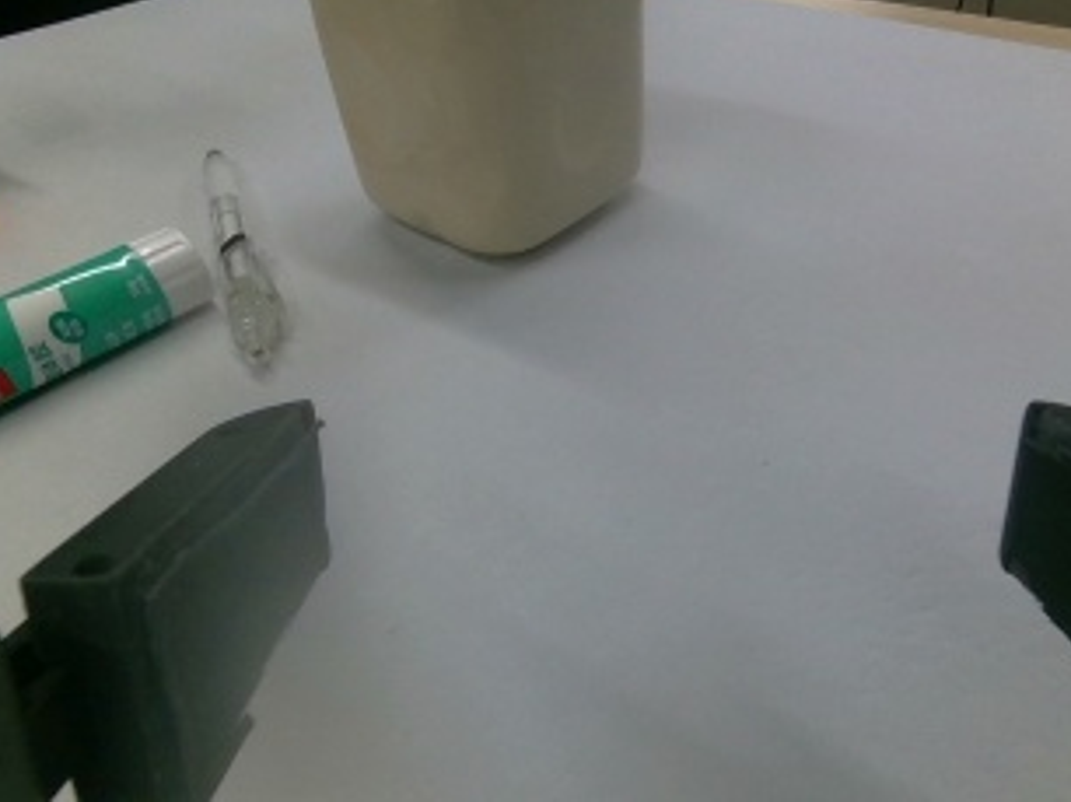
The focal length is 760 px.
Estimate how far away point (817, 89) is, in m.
0.334
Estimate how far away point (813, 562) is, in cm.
15.5
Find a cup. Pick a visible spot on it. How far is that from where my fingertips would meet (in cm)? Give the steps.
Where the fingertips would meet: at (653, 425), depth ≈ 11.2 cm
Cup: at (488, 92), depth ≈ 20.1 cm
Forward = object depth - fingertip depth = 20.1 - 11.2 = 8.9 cm
Right of the fingertips ≈ -3.7 cm
Down from the fingertips ≈ -8.3 cm
Distance = √(forward² + right² + down²) = √(8.9² + (-3.7)² + (-8.3)²) = 12.7 cm
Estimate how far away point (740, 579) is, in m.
0.154
